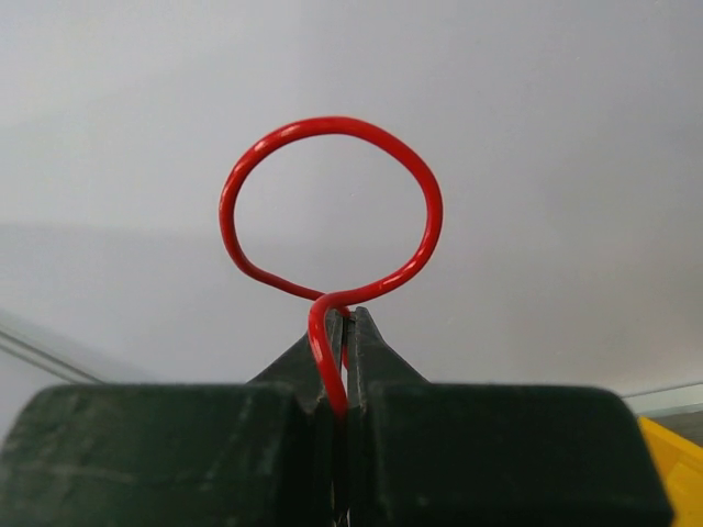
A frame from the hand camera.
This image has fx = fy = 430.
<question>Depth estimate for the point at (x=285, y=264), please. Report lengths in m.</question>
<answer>0.467 metres.</answer>
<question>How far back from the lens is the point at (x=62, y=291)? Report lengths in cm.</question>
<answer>61.4 centimetres.</answer>
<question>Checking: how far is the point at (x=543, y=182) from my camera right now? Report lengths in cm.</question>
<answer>33.6 centimetres.</answer>
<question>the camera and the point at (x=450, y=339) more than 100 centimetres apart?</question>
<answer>No.</answer>
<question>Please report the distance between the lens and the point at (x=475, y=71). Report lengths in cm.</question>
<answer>28.9 centimetres.</answer>
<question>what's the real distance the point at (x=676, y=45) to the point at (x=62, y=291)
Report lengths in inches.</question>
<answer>28.8 inches.</answer>
